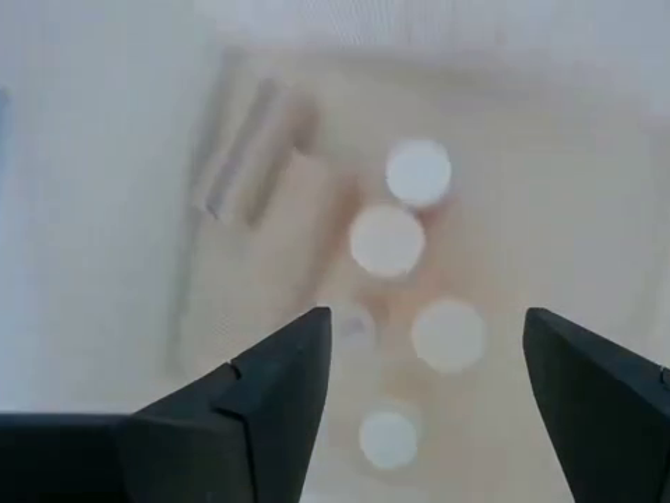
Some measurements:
I'd like the distance from the camera to the tan roll at column 247, row 154. 0.31 m
I'd like the distance from the camera to the point at column 445, row 341. 0.27 m
I'd like the distance from the camera to the point at column 299, row 403. 0.08 m
I'd like the distance from the camera to the point at column 605, row 32. 0.31 m
I'd like the distance from the camera to the point at column 304, row 417. 0.09 m
I'd like the distance from the camera to the point at column 30, row 90. 0.40 m
how far away is the point at column 48, row 109 from the camera in this shot 0.39 m
